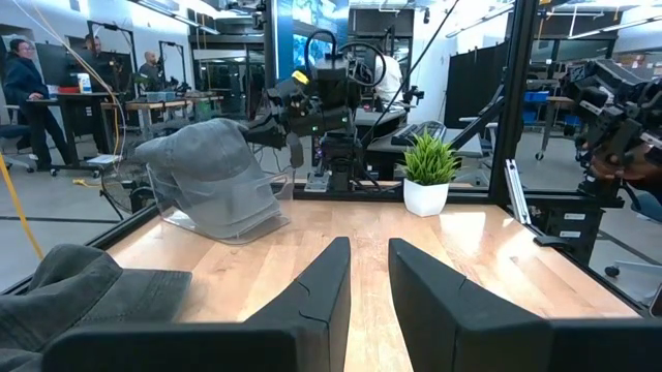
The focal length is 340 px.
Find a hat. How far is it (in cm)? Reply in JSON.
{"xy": [208, 176], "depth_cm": 57.1}
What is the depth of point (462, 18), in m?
4.18
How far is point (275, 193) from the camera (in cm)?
62.8
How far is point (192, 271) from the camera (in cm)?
47.1
